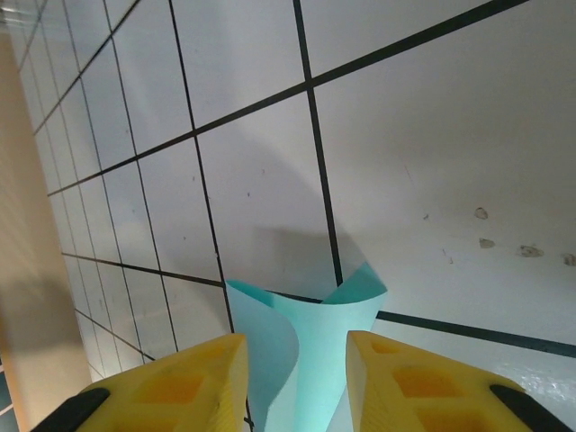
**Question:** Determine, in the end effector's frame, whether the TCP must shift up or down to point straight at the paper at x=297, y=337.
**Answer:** down

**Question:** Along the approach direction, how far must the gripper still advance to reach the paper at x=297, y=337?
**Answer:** 3.6 centimetres

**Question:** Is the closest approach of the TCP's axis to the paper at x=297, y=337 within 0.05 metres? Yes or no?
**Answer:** yes

